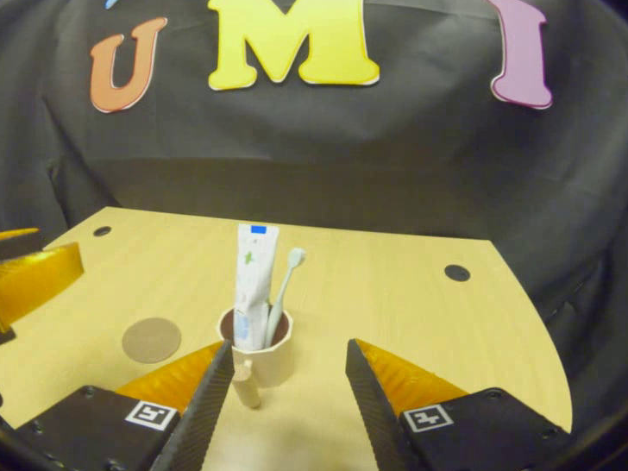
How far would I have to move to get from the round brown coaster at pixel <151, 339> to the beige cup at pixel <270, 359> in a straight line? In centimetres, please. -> 19.0
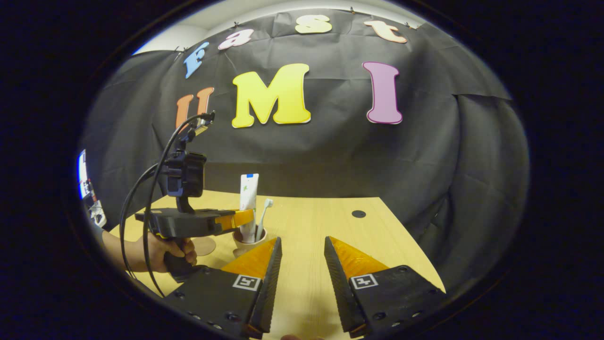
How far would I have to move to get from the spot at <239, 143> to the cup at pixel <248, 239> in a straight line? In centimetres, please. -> 51.6
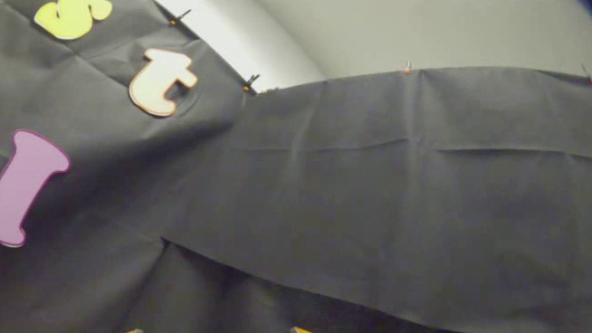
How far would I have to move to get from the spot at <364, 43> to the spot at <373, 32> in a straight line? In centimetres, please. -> 15.5
